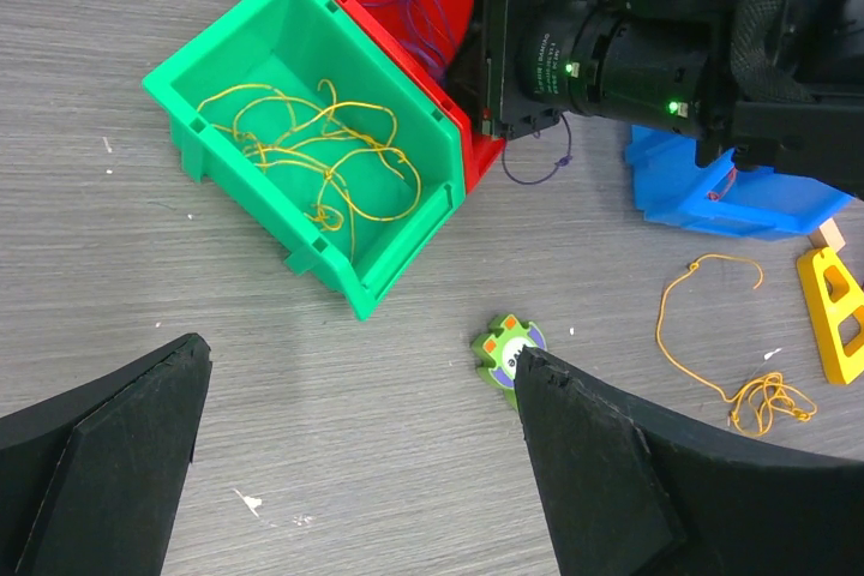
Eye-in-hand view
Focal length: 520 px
Q: Tell me the gap between the fingertips and the block at pixel <507, 324>. Measure in cm. Roughly is fine. Don't use digits.
A: twenty-six centimetres
Q: Looking at the image, is the green box at pixel <280, 42> situated on the gripper's left or right?
A: left
Q: Is the red box at pixel <474, 147> still farther away than 50 centimetres along the line the tool tip is pointing?
A: no
Q: Where's the red box at pixel <474, 147> relative to the claw, left or right?
A: right
Q: Would the hand remain short of the green box at pixel <280, 42> following a 20 centimetres forward move along its axis?
A: yes
